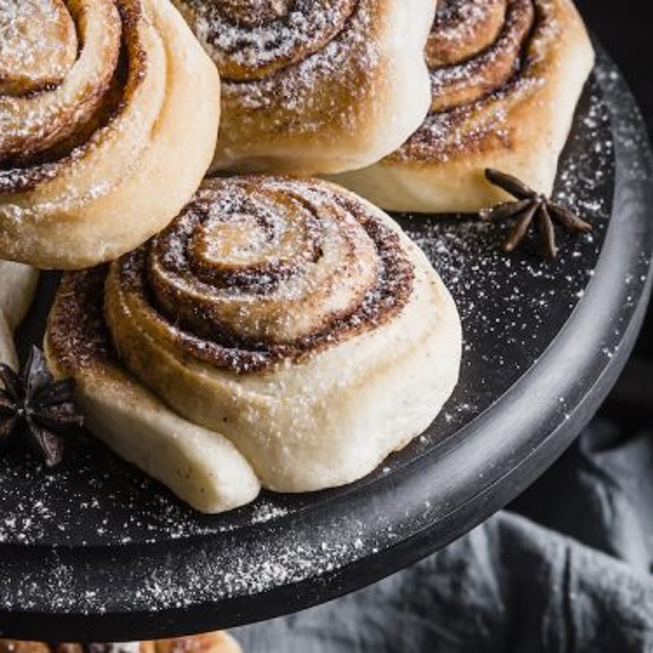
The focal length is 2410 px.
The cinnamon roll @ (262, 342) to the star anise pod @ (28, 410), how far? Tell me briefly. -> Estimated: 1.7 in.
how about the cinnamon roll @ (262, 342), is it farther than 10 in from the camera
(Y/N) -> Y
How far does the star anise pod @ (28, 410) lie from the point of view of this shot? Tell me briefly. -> 17.1 in or so.
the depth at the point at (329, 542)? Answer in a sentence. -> The point at (329, 542) sits about 17.4 in away.
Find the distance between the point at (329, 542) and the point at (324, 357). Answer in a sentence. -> It comes to 1.3 in.
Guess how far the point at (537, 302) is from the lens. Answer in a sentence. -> It's about 18.4 in away.
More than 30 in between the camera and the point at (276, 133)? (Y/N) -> N
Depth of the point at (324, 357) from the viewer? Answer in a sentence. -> I'd say 17.2 in.
